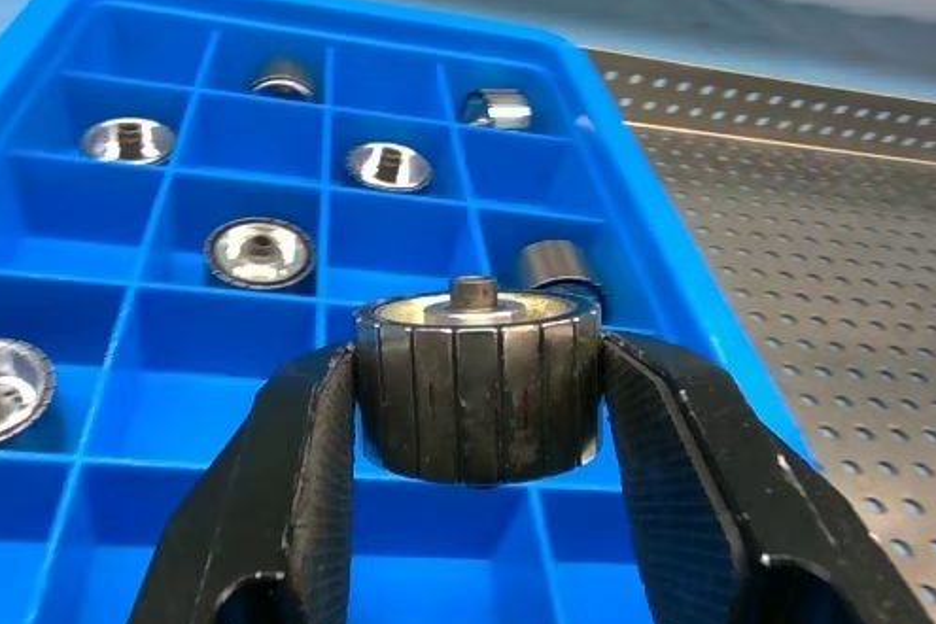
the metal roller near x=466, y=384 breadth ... 3.3 cm.
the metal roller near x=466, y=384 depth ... 9.6 cm.
